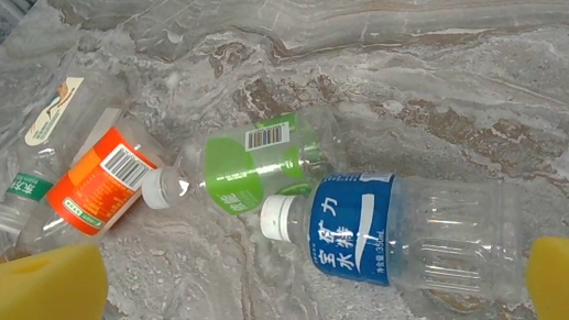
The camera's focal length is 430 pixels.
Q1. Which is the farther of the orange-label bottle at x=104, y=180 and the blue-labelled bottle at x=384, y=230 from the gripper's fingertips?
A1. orange-label bottle

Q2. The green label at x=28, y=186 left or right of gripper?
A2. left

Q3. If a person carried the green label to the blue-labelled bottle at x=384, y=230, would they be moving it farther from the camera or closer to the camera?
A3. closer

